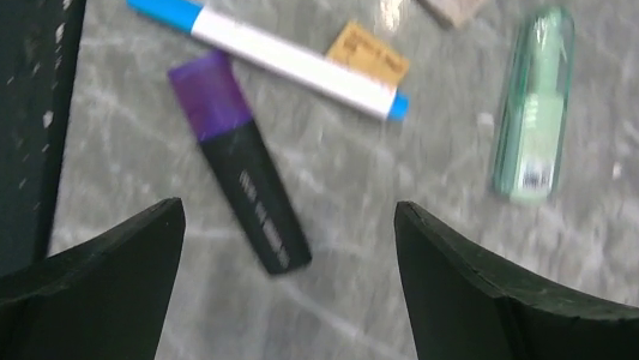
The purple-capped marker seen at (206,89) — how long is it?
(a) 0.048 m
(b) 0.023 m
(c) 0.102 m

c

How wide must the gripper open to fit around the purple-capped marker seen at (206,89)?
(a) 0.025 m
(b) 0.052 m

a

